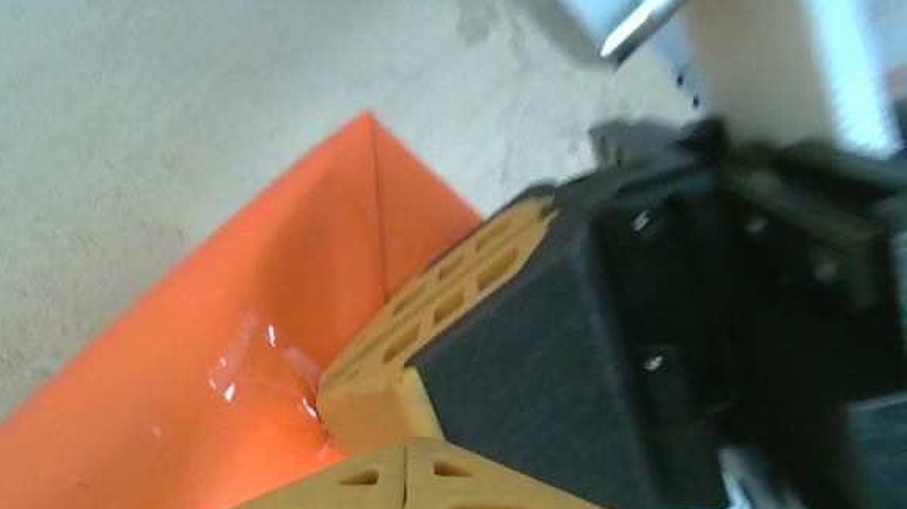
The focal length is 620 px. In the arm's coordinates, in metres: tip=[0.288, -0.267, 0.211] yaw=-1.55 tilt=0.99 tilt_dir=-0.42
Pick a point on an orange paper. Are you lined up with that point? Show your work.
Orange paper: pixel (178, 420)
Going straight down, the gripper lands at: (283, 476)
Error right in the image: about -0.024 m
Error up in the image: about 0.009 m
Image right, in the arm's axes = (cos(yaw), sin(yaw)) = (cos(-1.55), sin(-1.55)) = (0.021, -1.000)
Image up, in the arm's axes = (-sin(yaw), cos(yaw)) = (1.000, 0.021)
Move = error right * image right + error up * image up = -0.024 * (0.021, -1.000) + 0.009 * (1.000, 0.021) = (0.008, 0.024) m
Goal = tip + move = (0.288, -0.267) + (0.008, 0.024) = (0.296, -0.243) m
Length of the move = sqrt(0.008^2 + 0.024^2) = 0.025 m
Lined up (within 0.02 m)? 0.025 >= 0.02, so no
